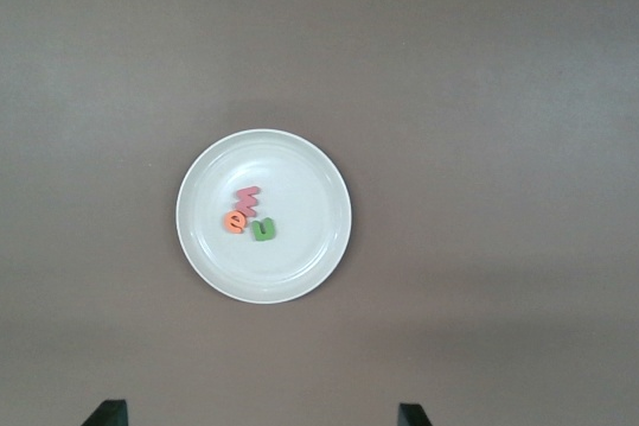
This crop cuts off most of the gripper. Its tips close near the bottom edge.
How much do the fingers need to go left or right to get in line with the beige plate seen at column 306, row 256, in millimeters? It comes to 26 millimeters right.
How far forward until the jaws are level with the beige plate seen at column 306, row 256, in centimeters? Approximately 38.6 centimeters.
